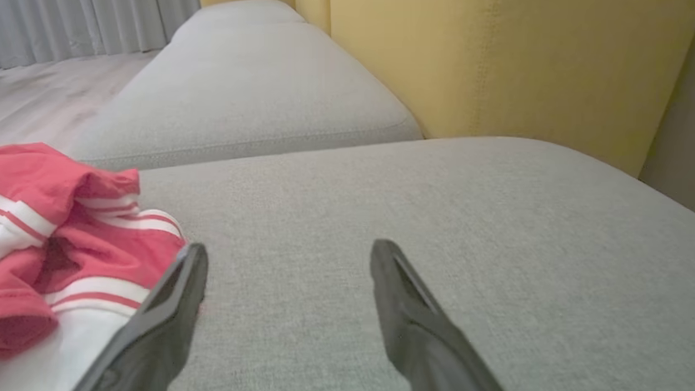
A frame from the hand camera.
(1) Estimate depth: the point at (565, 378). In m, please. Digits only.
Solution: 0.196
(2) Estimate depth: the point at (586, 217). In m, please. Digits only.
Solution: 0.319
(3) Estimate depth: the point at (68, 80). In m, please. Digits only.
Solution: 2.535
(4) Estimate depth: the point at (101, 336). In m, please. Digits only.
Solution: 0.180
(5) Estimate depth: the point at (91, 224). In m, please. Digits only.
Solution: 0.233
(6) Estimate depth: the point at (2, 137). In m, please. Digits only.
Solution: 1.607
